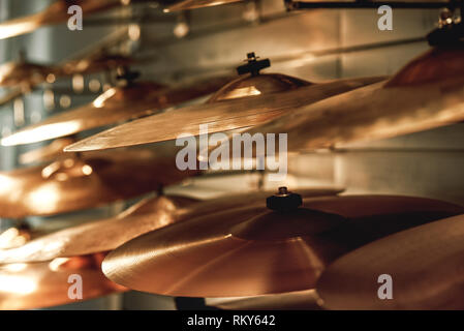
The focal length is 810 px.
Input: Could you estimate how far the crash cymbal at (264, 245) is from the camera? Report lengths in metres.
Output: approx. 0.841 m
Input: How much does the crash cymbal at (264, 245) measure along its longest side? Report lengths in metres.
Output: approx. 0.385 m
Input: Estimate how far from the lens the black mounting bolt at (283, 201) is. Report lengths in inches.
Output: approx. 35.9 in
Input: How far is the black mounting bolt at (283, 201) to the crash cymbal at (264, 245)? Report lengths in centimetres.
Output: approx. 8.7 cm
